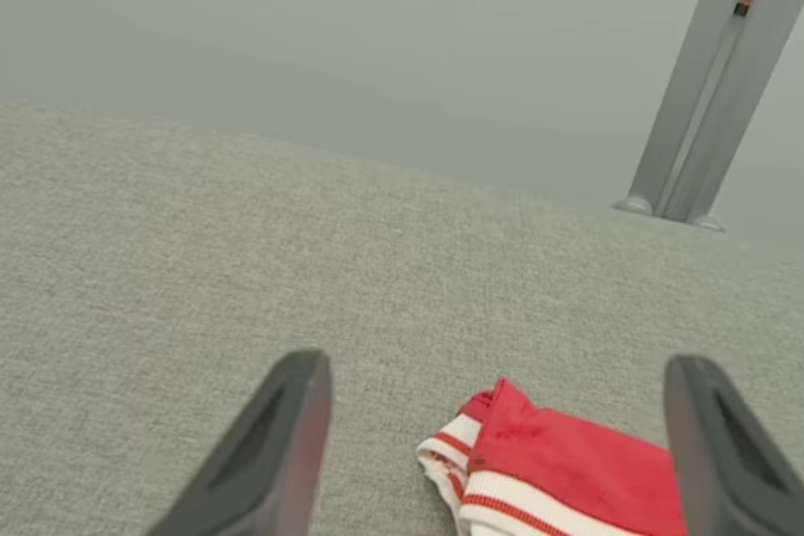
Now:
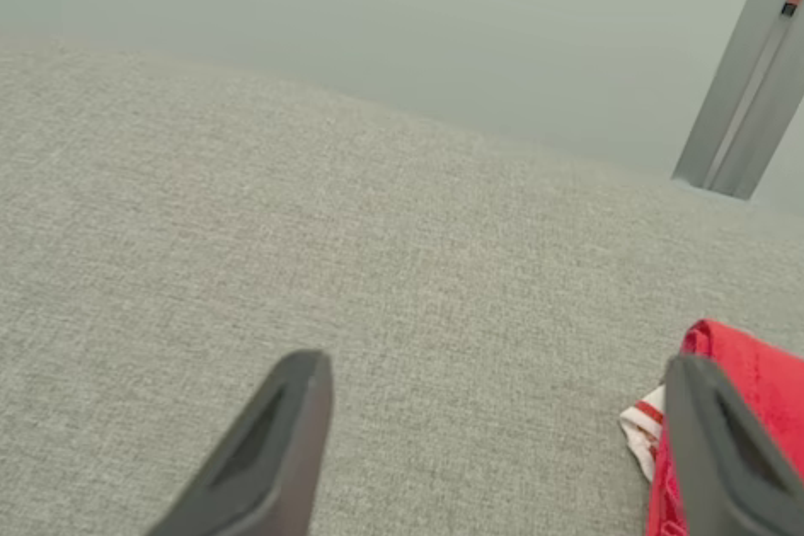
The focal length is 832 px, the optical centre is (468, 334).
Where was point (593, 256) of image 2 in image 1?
[543, 308]
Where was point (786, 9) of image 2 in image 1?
[737, 10]
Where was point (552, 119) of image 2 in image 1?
[503, 142]
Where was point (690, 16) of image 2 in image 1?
[636, 32]
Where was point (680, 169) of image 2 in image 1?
[635, 185]
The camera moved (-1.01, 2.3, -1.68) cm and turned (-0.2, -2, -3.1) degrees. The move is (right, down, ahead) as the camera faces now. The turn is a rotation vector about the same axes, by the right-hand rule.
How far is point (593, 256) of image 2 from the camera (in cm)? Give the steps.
Match in image 1: (543, 308)
Lens distortion: small
Corrected for the turn = (543, 308) rotated by (0.2, 2, 3.1) degrees = (574, 310)
Parallax in y = 310 - 256 = 54 px
Pixels from centre = 310 - 334 = -24 px
Depth = (focal length · move down - pixels from centre · move ahead) / parallax = (832 · 2.3 - (-24) · (-1.68)) / 54 = (1913.6 - 40.32) / 54 = 1873.28 / 54 = 34.7 cm
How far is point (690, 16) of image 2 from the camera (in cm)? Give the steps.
Match in image 1: (636, 32)
Lens distortion: small
Corrected for the turn = (636, 32) rotated by (0.2, 2, 3.1) degrees = (683, 37)
Parallax in y = 37 - 16 = 21 px
Pixels from centre = 37 - 334 = -297 px
Depth = (focal length · move down - pixels from centre · move ahead) / parallax = (832 · 2.3 - (-297) · (-1.68)) / 21 = (1913.6 - 498.96) / 21 = 1414.64 / 21 = 67.4 cm
